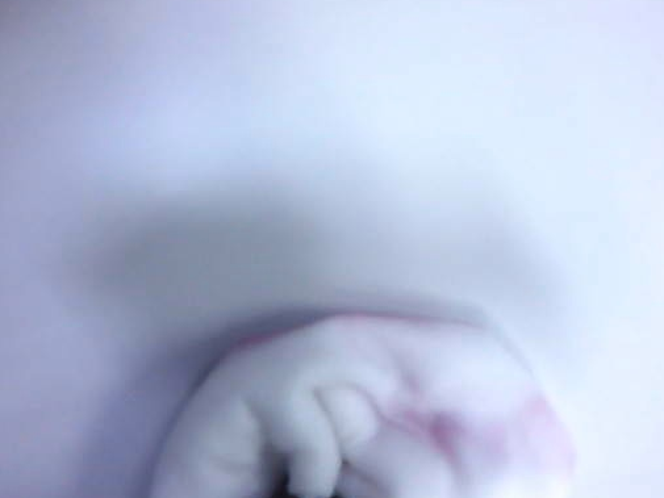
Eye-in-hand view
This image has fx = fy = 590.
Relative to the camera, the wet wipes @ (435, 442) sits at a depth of 9.8cm.
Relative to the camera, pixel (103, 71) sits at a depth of 9.3cm.
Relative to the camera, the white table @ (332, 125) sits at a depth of 9.6cm.
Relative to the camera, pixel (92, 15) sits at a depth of 9.0cm.
